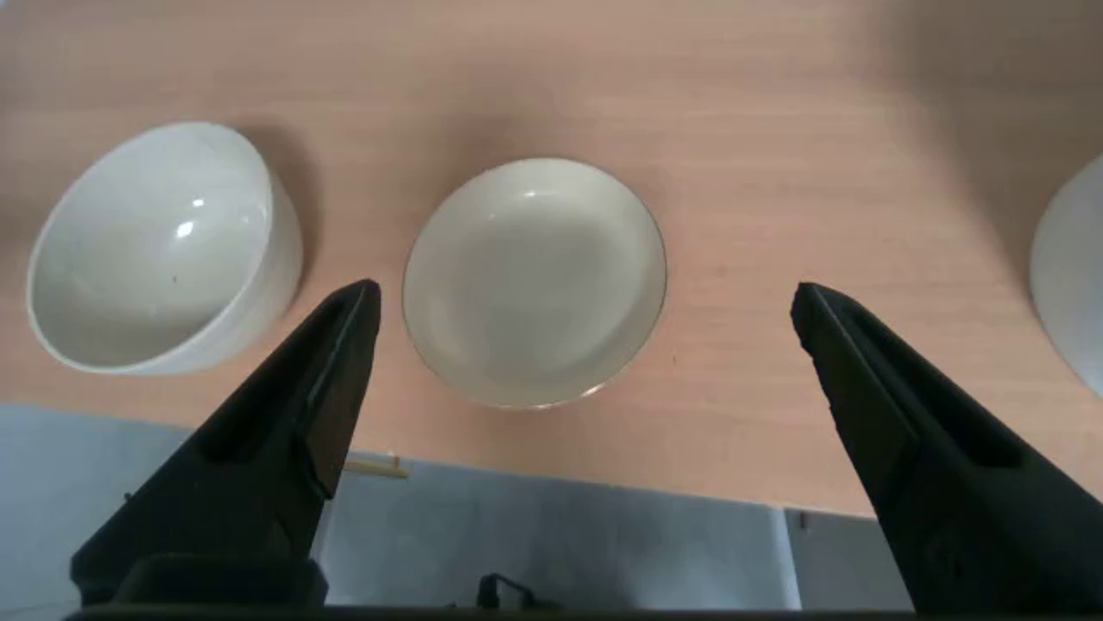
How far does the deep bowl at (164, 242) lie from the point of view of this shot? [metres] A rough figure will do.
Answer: Roughly 0.36 metres
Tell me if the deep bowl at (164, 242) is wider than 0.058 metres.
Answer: Yep
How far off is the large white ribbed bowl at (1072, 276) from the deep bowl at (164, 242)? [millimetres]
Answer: Roughly 499 millimetres
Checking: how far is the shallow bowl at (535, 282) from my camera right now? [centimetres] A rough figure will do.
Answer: Roughly 33 centimetres
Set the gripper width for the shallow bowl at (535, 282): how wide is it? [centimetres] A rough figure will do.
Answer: Roughly 15 centimetres
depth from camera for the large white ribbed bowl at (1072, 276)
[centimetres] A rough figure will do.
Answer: Roughly 25 centimetres
